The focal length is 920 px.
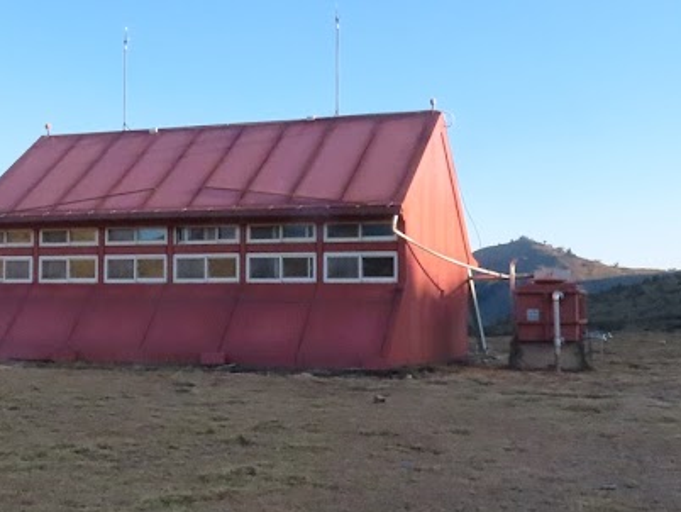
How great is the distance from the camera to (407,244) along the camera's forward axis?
728 inches

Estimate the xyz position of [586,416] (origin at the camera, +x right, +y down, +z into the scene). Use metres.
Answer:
(2.96, 1.97, 11.83)

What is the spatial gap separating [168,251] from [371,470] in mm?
11863

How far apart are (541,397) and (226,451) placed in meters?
6.19

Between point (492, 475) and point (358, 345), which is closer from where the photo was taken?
point (492, 475)

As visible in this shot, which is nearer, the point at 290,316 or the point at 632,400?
the point at 632,400

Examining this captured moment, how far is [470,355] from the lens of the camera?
22789 mm

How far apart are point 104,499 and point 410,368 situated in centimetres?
1129

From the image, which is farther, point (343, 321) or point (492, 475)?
point (343, 321)

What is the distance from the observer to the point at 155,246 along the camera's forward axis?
19.3 m

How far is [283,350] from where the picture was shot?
17.6 m

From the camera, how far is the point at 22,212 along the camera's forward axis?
19883 mm

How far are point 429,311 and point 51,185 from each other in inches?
363

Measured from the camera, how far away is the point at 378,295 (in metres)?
18.1

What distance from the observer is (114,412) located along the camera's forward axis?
11.0m

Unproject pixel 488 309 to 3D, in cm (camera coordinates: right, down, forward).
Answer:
(742, 275, 4884)

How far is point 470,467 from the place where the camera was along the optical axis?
852 centimetres

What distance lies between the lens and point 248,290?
61.7 feet

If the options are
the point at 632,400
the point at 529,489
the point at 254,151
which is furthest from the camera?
the point at 254,151

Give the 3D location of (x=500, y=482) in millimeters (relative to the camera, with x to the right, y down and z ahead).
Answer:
(1297, 1888, 7932)

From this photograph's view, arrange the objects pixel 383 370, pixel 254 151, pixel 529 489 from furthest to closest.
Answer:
pixel 254 151
pixel 383 370
pixel 529 489

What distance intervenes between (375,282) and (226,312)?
306 centimetres

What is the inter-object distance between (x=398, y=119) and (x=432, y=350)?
18.0 feet
